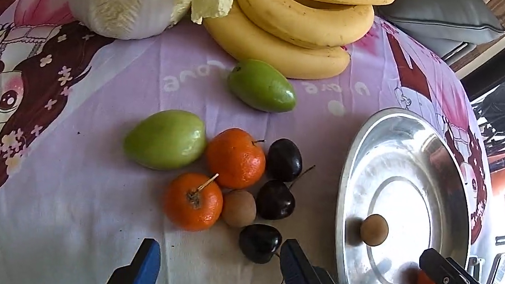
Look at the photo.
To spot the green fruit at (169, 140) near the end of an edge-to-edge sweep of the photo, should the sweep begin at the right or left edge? right
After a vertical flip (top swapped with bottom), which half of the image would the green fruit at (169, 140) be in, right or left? left
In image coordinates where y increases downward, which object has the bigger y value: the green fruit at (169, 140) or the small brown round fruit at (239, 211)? the small brown round fruit
